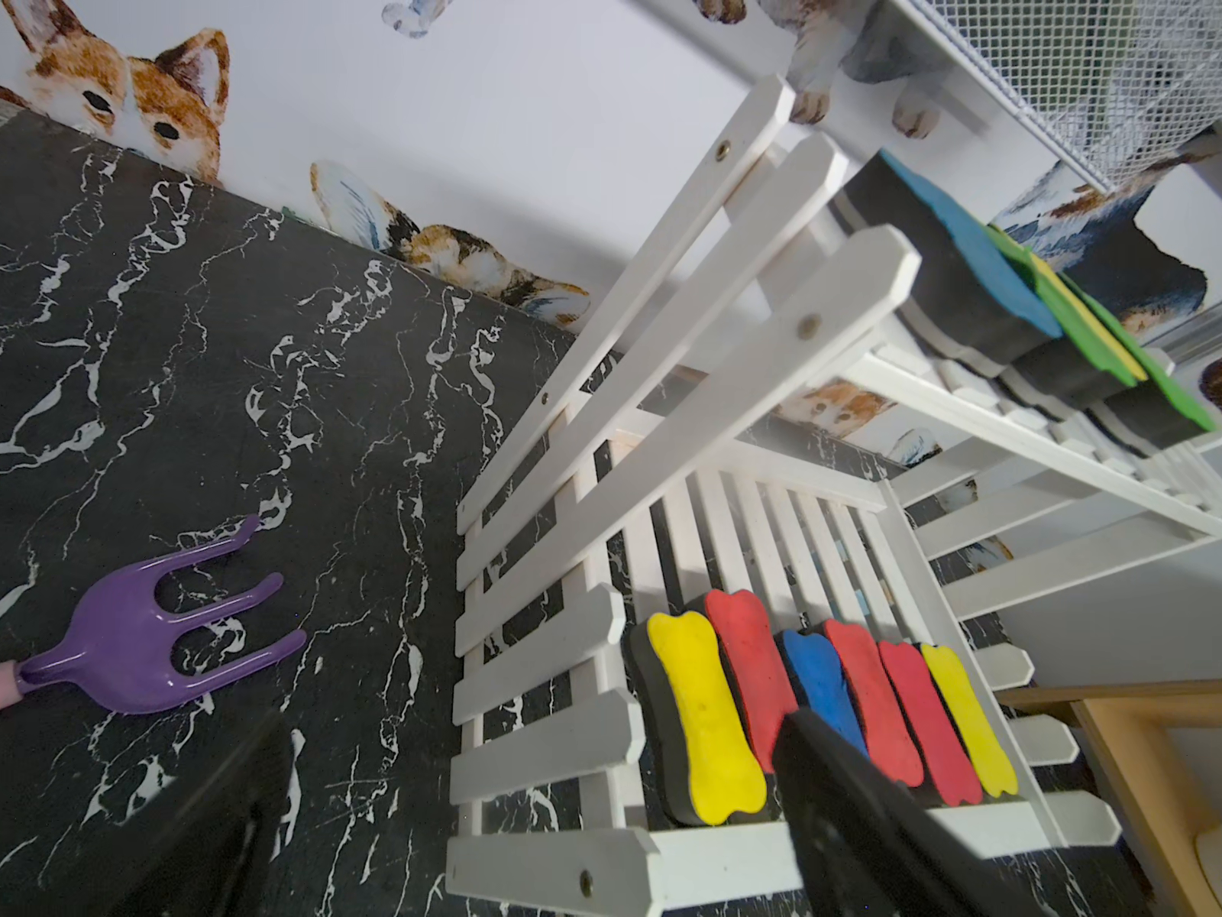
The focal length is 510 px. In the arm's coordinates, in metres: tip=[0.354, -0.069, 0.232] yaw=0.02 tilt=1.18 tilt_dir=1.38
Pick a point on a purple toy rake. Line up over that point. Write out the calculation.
Purple toy rake: at (111, 654)
Going straight down, the gripper lands at: (328, 822)
Gap right in the picture ~ -0.112 m
Gap up in the picture ~ 0.057 m
Picture right, in the arm's axes = (cos(yaw), sin(yaw)) = (cos(0.02), sin(0.02)) = (1.000, 0.020)
Picture up, in the arm's axes = (-sin(yaw), cos(yaw)) = (-0.020, 1.000)
Move = gap right * picture right + gap up * picture up = -0.112 * (1.000, 0.020) + 0.057 * (-0.020, 1.000) = (-0.113, 0.055) m
Goal = tip + move = (0.354, -0.069) + (-0.113, 0.055) = (0.241, -0.014) m
Distance to move = sqrt((-0.113)**2 + 0.055**2) = 0.126 m
Lined up before moving (within 0.02 m)? 0.126 >= 0.02, so no
